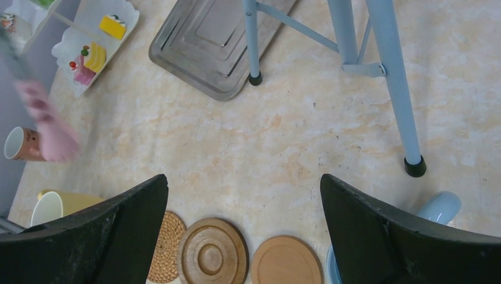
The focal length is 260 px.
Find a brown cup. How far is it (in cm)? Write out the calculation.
Position in the image: (21, 147)
Opposite edges: (24, 159), (25, 128)
Apparent size = √((25 − 24)² + (159 − 128)²) = 31 px
Physical size ≈ 6.4 cm
Distance from the camera = focal length × physical size / apparent size = 260 × 6.4 / 31 = 53.7 cm
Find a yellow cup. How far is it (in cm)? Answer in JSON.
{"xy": [59, 203], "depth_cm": 40.4}
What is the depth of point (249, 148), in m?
0.379
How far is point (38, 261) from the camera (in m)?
0.056
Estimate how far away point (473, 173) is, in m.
0.257
